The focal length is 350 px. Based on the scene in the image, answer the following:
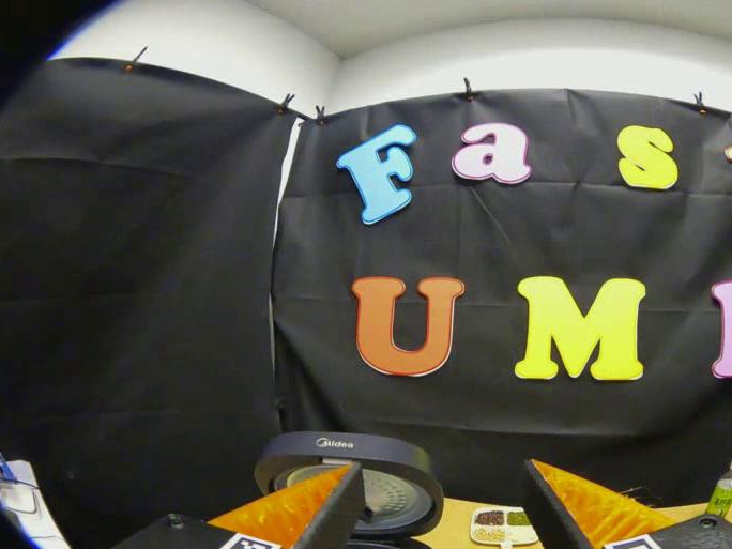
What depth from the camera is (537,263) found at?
2.599 feet

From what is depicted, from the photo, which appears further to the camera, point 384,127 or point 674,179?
point 384,127

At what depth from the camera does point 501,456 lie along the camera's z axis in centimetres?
71.9

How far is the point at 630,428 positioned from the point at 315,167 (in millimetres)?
1309

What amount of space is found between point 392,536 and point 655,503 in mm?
750

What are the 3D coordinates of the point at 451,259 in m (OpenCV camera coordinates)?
(0.227, -0.048, 0.900)

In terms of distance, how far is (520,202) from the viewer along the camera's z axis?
84.1cm

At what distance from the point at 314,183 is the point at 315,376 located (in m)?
0.703

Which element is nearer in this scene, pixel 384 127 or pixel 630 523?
pixel 630 523

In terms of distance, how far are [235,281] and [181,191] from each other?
35.5 centimetres

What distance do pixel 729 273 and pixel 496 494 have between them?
0.939 metres

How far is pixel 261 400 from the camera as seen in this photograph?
0.975 meters

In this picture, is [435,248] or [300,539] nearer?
[300,539]

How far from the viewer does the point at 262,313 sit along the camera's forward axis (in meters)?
1.038

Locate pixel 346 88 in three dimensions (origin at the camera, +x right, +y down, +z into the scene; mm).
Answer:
(-165, -1044, 1472)

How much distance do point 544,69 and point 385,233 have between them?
921mm

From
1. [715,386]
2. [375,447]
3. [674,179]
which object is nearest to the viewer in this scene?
[375,447]

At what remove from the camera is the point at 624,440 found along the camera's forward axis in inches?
21.95

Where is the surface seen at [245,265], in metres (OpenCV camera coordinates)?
(-0.374, -0.039, 1.016)

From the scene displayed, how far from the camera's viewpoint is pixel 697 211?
558 millimetres

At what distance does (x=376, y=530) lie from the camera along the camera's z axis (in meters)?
0.340

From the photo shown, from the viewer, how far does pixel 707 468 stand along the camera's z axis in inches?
14.91

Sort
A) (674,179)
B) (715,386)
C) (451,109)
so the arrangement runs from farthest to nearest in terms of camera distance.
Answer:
1. (451,109)
2. (674,179)
3. (715,386)
